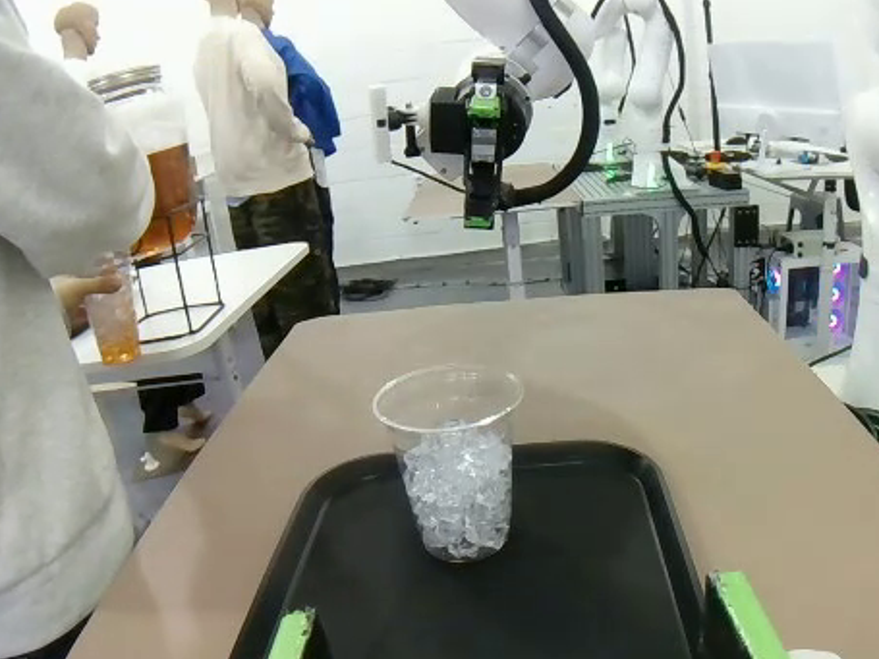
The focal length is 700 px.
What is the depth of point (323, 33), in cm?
362.0
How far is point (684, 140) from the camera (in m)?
2.984
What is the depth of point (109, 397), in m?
2.949
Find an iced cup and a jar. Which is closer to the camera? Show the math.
Iced cup: at (468, 437), depth ≈ 39.0 cm
Jar: at (153, 118), depth ≈ 81.6 cm
Depths: 39.0 < 81.6
Closer: iced cup
